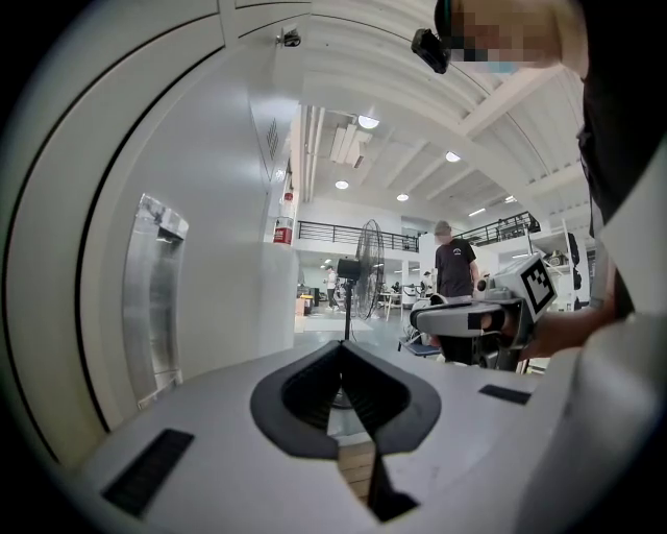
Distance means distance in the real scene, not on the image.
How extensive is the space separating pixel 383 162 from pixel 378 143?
30.29 inches

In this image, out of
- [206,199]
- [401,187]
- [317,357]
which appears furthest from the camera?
[401,187]

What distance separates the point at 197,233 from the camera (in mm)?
97

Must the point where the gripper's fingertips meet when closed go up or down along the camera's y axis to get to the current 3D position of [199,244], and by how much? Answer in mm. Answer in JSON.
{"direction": "up", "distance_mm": 70}

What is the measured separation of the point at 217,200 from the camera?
0.12 m

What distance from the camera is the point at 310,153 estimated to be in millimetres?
3957

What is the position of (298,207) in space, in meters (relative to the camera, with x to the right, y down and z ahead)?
(-1.420, -2.160, 5.536)

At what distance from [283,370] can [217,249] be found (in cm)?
13.1

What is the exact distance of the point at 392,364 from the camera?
0.07 metres

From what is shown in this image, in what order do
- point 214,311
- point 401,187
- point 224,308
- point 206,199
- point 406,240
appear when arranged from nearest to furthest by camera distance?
point 206,199 < point 214,311 < point 224,308 < point 401,187 < point 406,240

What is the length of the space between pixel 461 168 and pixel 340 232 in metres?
4.93

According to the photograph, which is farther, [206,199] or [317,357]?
[206,199]

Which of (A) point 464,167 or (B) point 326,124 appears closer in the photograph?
(B) point 326,124

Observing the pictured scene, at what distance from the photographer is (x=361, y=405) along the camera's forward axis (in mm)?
79

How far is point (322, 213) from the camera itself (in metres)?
5.75

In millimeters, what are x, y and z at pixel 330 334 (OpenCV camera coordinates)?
(-115, 1302, 2821)

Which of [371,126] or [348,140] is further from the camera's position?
[348,140]

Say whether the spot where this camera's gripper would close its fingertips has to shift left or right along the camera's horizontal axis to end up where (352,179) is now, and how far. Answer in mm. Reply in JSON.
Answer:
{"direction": "right", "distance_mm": 563}

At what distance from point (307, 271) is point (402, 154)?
4966mm

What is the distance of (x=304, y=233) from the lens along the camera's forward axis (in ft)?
18.50

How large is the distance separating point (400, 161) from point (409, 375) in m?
5.83

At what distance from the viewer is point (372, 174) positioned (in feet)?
16.75

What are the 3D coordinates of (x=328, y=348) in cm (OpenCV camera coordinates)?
(-0.5, 5.2, 9.0)

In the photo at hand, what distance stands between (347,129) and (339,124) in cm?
29.6

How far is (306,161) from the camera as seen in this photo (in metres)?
4.17

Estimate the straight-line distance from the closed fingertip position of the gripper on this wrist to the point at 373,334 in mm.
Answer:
3109

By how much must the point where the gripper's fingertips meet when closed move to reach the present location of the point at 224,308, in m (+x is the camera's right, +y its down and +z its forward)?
(-0.132, -0.006, 0.040)
